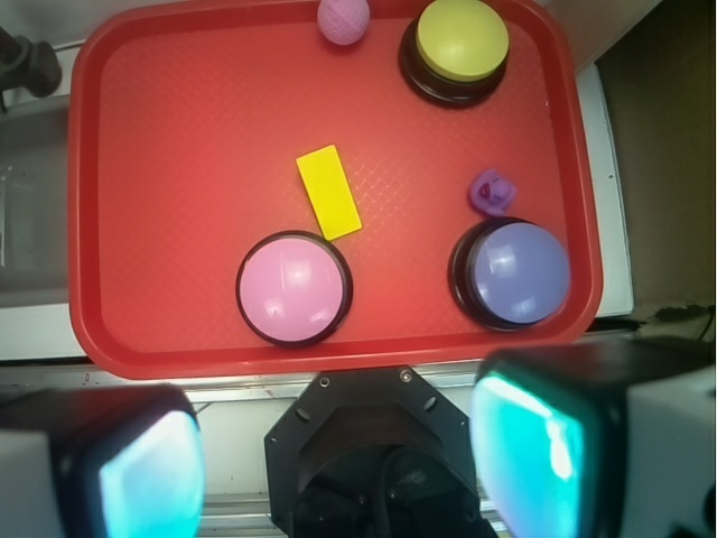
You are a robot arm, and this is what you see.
If I drew a straight line from the point at (282,371) to the pink button at (294,287), how long would it be in m? Answer in a sentence.

The 3D distance between the point at (282,371) and the pink button at (294,287) comes to 0.067 metres.

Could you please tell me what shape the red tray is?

Rectangle with rounded corners

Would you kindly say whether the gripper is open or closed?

It is open

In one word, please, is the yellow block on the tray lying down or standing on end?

Lying

How far apart are the ball at (344,18) and the point at (568,207) in real space, point to point in m? Answer in a sentence.

Going straight from the ball at (344,18) to the point at (568,207) covers 0.237 metres.

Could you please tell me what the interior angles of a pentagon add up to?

540 degrees

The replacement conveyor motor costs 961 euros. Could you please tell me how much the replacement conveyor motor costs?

The replacement conveyor motor costs 961 euros.

